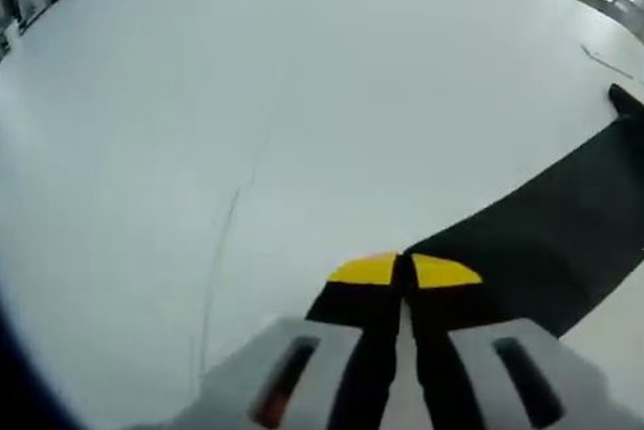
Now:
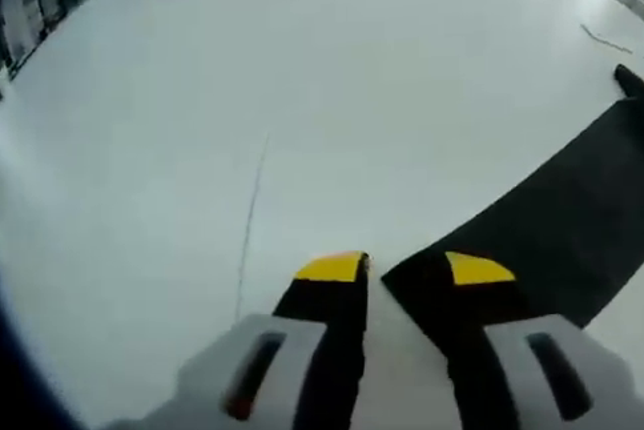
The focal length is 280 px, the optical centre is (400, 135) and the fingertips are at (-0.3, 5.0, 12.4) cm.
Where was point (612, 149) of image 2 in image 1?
[603, 168]
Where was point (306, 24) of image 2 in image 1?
[311, 16]
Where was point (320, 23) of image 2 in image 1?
[324, 16]
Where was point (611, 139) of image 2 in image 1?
[603, 158]
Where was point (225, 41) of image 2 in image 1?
[235, 23]
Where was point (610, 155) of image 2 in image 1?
[600, 172]
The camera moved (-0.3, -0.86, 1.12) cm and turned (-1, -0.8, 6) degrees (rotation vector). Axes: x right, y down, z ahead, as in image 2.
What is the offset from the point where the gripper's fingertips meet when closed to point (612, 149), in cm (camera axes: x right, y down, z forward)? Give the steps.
Same point in image 1: (603, 168)
Lens distortion: too large to triangulate
Depth ≈ 19.0 cm
Right of the camera ≈ 18.3 cm
Down from the camera ≈ 1.2 cm
From the fingertips = (right, down, depth) - fingertips = (18.3, 1.2, 19.0) - (-0.3, 5.0, 12.4) = (18.6, -3.8, 6.6) cm
Would the fingertips close on that exact spot? no
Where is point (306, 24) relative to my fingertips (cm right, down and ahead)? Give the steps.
Same point in image 1: (311, 16)
Lens distortion: too large to triangulate
Depth ≈ 27.0 cm
Right of the camera ≈ -10.0 cm
Down from the camera ≈ -11.9 cm
From the fingertips = (right, down, depth) - fingertips = (-10.0, -11.9, 27.0) - (-0.3, 5.0, 12.4) = (-9.7, -16.9, 14.6) cm
Would the fingertips close on that exact spot? no
